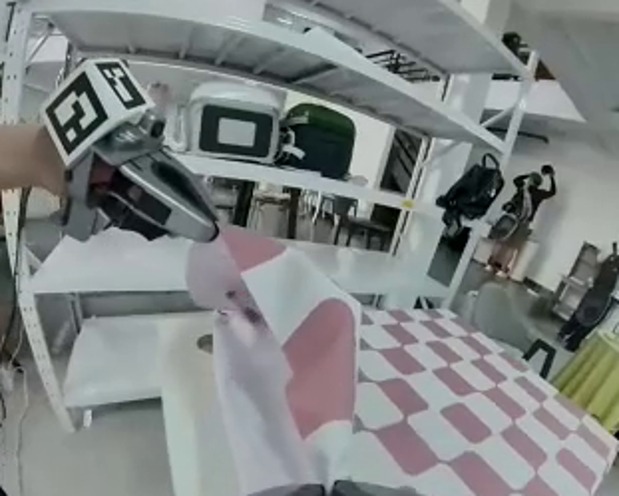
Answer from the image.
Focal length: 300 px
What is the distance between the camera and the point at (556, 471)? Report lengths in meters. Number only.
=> 0.292
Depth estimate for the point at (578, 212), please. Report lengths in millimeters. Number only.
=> 3714
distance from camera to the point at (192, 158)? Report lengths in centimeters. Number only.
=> 89.5
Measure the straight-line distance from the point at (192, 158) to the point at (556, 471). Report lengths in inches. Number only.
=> 44.3
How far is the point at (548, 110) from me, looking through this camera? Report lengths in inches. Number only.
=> 130.2
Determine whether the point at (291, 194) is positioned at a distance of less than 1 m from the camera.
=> nope
